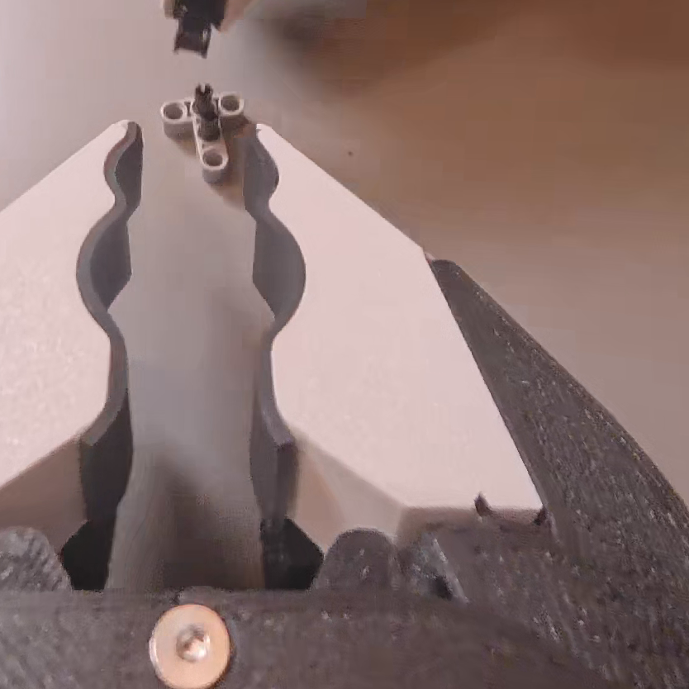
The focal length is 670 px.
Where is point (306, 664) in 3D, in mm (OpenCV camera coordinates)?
(-4, 23, 56)

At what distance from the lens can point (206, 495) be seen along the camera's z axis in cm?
15.7

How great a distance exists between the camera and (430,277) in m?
0.097

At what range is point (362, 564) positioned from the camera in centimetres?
6.6

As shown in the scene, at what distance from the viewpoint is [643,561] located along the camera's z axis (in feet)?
0.240

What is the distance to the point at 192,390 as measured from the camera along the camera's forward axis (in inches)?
6.36

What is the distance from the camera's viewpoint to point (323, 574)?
6.5 cm

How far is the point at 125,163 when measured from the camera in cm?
11.2

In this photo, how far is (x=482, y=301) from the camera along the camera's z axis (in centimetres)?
9.5

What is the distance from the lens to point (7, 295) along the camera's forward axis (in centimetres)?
8.1
